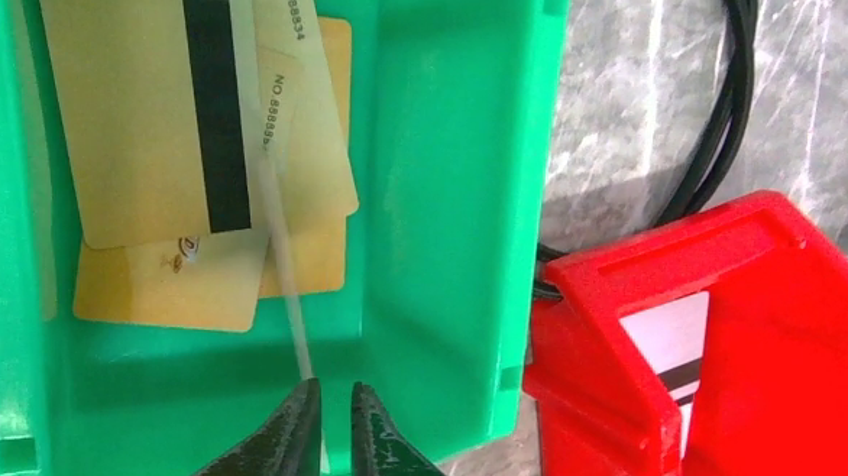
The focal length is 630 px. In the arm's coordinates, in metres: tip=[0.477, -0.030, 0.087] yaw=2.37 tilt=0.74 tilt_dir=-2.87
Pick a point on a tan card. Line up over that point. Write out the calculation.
Tan card: at (161, 119)
Going straight down, the gripper lands at: (258, 325)
Gap right in the picture ≈ -0.028 m
Gap up in the picture ≈ 0.065 m
Picture right, in the arm's axes = (cos(yaw), sin(yaw)) = (cos(2.37), sin(2.37)) = (-0.717, 0.697)
Picture up, in the arm's axes = (-sin(yaw), cos(yaw)) = (-0.697, -0.717)
Move = gap right · picture right + gap up · picture up = -0.028 · (-0.717, 0.697) + 0.065 · (-0.697, -0.717) = (-0.025, -0.066) m
Goal = tip + move = (0.477, -0.030) + (-0.025, -0.066) = (0.452, -0.096) m
Length of the move = √((-0.025)² + (-0.066)²) = 0.071 m
Already lined up (within 0.02 m)? 0.071 ≥ 0.02, so no
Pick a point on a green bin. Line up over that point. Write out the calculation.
Green bin: at (117, 401)
Going straight down, the gripper lands at: (258, 325)
Gap right in the picture ≈ -0.046 m
Gap up in the picture ≈ -0.018 m
Picture right, in the arm's axes = (cos(yaw), sin(yaw)) = (cos(2.37), sin(2.37)) = (-0.717, 0.697)
Picture up, in the arm's axes = (-sin(yaw), cos(yaw)) = (-0.697, -0.717)
Move = gap right · picture right + gap up · picture up = -0.046 · (-0.717, 0.697) + (-0.018) · (-0.697, -0.717) = (0.046, -0.019) m
Goal = tip + move = (0.477, -0.030) + (0.046, -0.019) = (0.523, -0.049) m
Length of the move = √(0.046² + (-0.019)²) = 0.050 m
Already lined up (within 0.02 m)? 0.050 ≥ 0.02, so no
